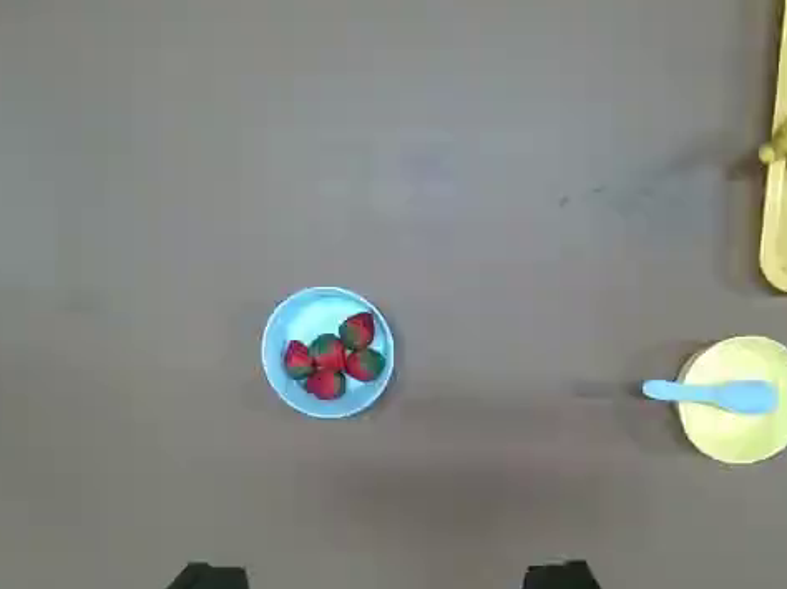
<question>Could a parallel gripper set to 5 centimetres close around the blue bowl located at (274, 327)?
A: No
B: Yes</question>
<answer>A</answer>
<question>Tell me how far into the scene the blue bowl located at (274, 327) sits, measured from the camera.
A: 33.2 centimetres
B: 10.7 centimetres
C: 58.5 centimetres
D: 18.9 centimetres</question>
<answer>C</answer>
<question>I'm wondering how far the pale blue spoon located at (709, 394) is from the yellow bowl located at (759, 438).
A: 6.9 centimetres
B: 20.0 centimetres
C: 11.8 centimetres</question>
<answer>A</answer>
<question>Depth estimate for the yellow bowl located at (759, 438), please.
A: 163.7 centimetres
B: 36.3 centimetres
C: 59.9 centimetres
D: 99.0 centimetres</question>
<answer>C</answer>
